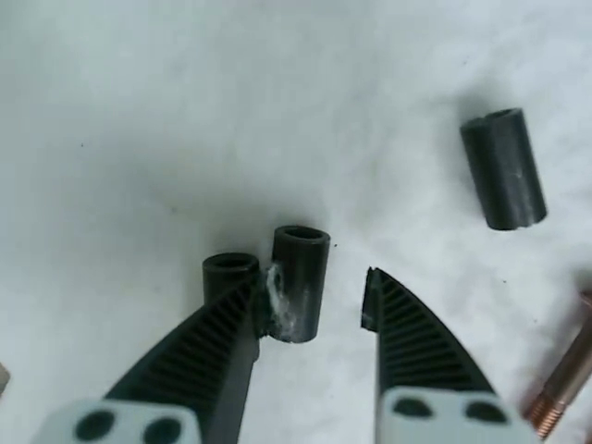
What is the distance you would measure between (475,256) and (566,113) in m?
0.055

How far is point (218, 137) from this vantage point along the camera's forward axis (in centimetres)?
13.3

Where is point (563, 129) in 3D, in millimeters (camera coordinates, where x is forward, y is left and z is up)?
(137, -85, 31)

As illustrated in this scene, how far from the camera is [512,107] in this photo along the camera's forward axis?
0.135 m

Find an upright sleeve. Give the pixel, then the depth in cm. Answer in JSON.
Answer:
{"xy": [301, 282], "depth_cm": 12.2}

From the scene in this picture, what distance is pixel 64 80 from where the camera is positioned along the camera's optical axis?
0.419ft

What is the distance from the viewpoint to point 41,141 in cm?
13.1

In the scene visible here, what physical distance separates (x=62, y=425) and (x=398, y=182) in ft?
0.360

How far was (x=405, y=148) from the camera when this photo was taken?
136 mm

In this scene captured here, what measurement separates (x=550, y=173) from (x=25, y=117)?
17.0 cm

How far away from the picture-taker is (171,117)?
0.430 ft

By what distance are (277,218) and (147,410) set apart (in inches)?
2.96

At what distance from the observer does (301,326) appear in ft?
0.418

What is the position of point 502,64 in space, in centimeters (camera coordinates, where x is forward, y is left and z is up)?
(13.2, -6.2, 5.0)

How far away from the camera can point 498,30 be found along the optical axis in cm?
12.9
